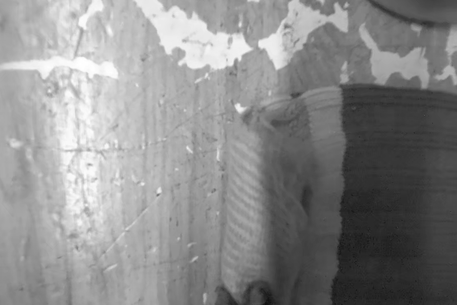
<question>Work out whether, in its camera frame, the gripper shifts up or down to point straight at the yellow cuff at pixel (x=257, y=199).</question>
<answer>up</answer>
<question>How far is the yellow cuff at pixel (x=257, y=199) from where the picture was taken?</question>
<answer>approximately 0.085 m</answer>
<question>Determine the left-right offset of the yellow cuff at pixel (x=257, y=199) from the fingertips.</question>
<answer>right 0.006 m</answer>
